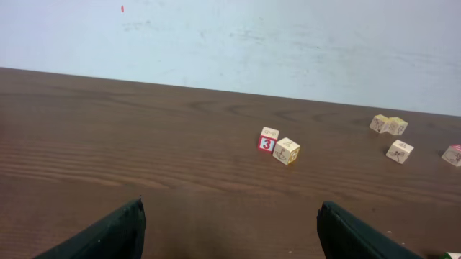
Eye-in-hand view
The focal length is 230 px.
### how far till the fingertips are even with the block at <287, 147>
A. 10 inches
B. 15 inches
C. 31 inches
D. 21 inches
A

### Give the horizontal offset in the image from the fingertips to the block at <287, 147>.
A. 3 inches to the left
B. 3 inches to the right
B

